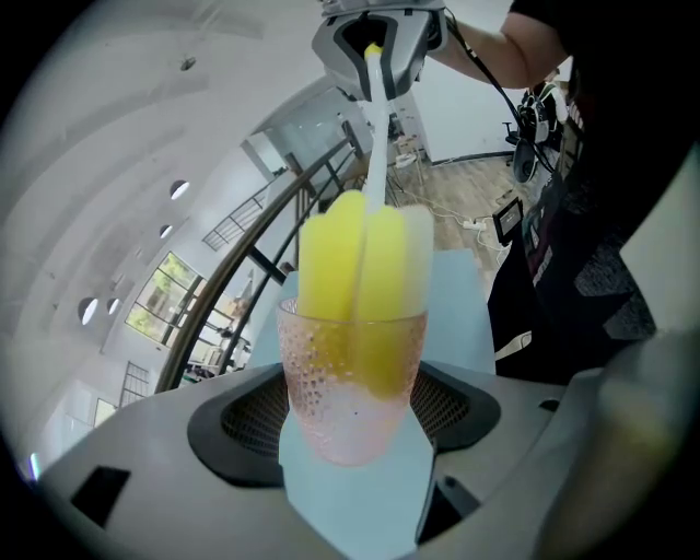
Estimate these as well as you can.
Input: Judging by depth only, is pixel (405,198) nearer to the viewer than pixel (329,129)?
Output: yes
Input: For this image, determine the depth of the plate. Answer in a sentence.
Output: I can't answer that: there isn't a plate in the photo.
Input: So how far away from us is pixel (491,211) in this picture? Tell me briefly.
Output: 4.7 feet from the camera.
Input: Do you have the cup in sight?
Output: yes
